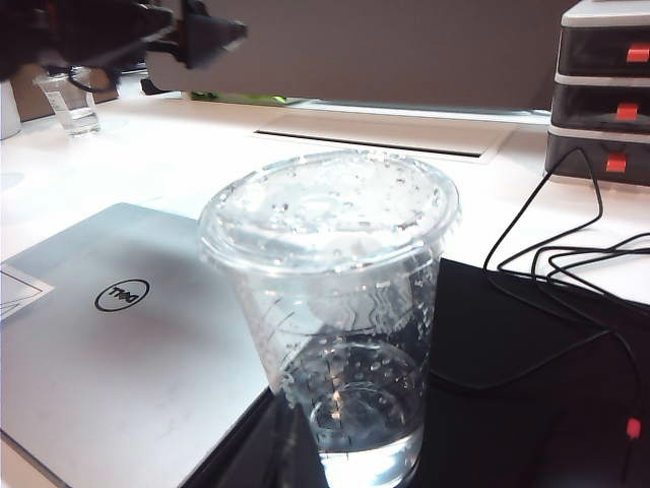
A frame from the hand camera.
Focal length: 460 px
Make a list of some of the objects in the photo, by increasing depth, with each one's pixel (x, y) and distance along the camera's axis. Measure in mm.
- black desk mat: [563, 425], 237 mm
- silver Dell laptop: [127, 360], 297 mm
- black cable: [613, 251], 365 mm
- computer monitor: [495, 54], 611 mm

